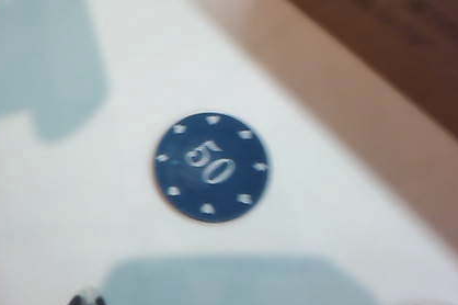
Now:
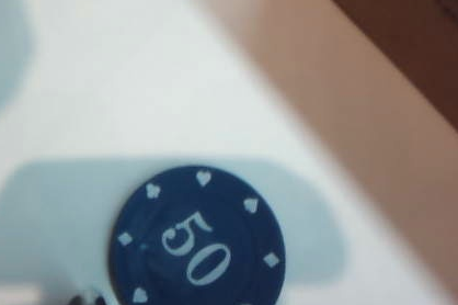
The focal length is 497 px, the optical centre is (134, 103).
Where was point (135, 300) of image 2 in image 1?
[170, 193]
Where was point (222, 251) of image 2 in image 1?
[227, 163]
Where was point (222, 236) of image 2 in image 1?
[227, 154]
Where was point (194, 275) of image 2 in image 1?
[209, 178]
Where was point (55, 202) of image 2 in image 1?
[116, 141]
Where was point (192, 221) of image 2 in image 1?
[206, 145]
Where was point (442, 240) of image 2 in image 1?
[377, 150]
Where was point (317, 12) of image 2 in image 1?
[286, 14]
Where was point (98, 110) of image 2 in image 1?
[141, 84]
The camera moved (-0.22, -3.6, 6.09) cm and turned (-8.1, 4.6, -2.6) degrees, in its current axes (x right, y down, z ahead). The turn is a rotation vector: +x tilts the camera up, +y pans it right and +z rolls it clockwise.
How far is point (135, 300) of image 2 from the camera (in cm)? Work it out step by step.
Match in image 1: (170, 193)
Lens distortion: small
Corrected for the turn = (170, 193) rotated by (8.1, -4.6, 2.6) degrees = (127, 122)
Disparity in y = 122 - 300 = -178 px
Pixels from centre = 122 - 103 = 19 px
Depth = (focal length * move down - pixels from centre * move ahead) / disparity = (497 * (-3.6) - 19 * 6.09) / (-178) = (-1789.2 - 115.71) / (-178) = -1904.91 / (-178) = 10.7 cm
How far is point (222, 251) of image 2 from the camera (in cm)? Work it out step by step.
Match in image 1: (227, 163)
Lens distortion: small
Corrected for the turn = (227, 163) rotated by (8.1, -4.6, 2.6) degrees = (184, 95)
Disparity in y = 95 - 251 = -156 px
Pixels from centre = 95 - 103 = -8 px
Depth = (focal length * move down - pixels from centre * move ahead) / disparity = (497 * (-3.6) - (-8) * 6.09) / (-156) = (-1789.2 - (-48.72)) / (-156) = -1740.48 / (-156) = 11.2 cm
